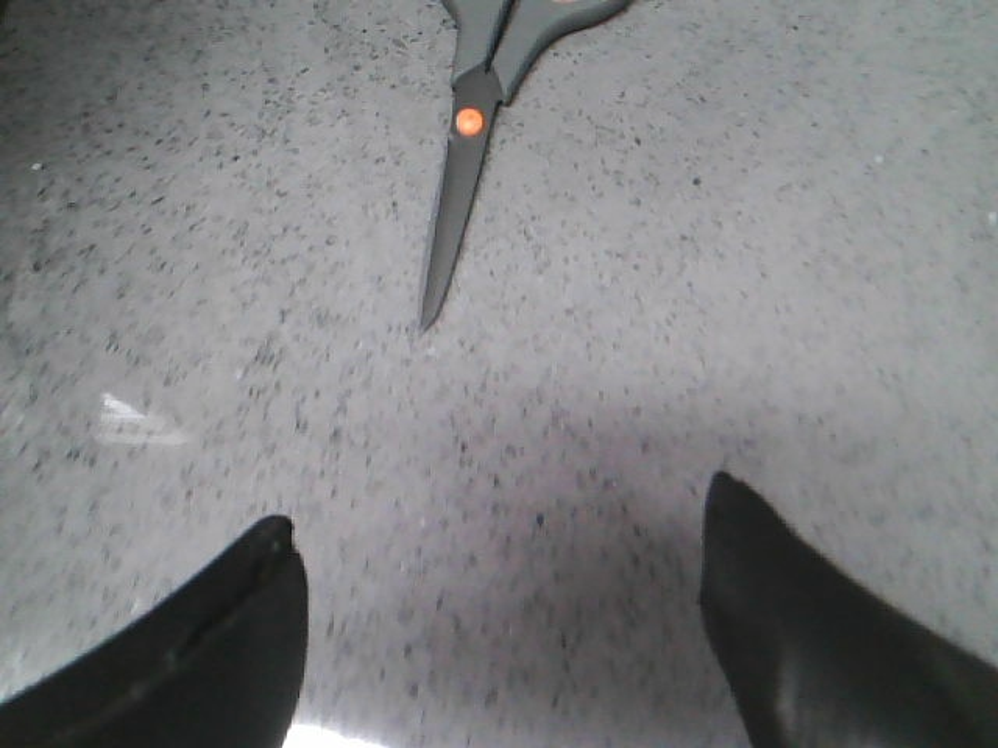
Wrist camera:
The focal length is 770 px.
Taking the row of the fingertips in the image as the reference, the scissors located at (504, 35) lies above it.
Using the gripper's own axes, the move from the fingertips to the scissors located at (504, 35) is 0.1 centimeters left, 8.2 centimeters up and 22.3 centimeters forward.
